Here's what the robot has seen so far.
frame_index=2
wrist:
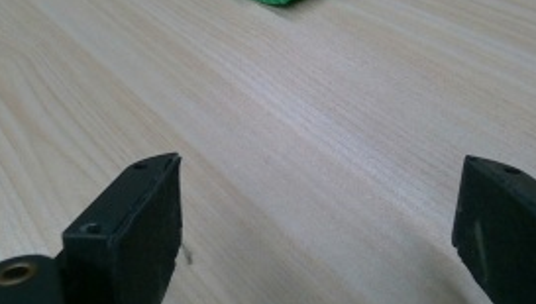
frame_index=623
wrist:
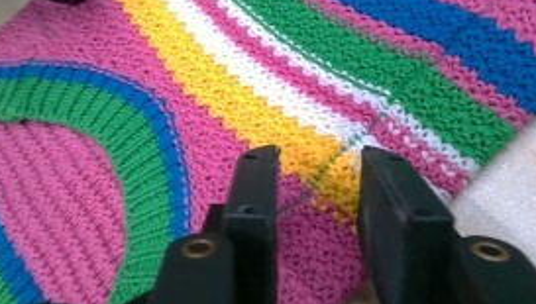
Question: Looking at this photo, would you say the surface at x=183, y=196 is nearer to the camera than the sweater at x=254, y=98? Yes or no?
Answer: yes

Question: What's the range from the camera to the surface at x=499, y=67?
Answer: 11 centimetres

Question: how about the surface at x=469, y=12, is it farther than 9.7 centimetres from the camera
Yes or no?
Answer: yes

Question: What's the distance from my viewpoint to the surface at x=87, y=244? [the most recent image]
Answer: 13 centimetres

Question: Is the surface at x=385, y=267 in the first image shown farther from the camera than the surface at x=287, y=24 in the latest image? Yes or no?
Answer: no

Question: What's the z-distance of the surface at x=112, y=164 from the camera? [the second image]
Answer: 14 centimetres

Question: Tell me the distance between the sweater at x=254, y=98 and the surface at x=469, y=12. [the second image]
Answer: 7 centimetres

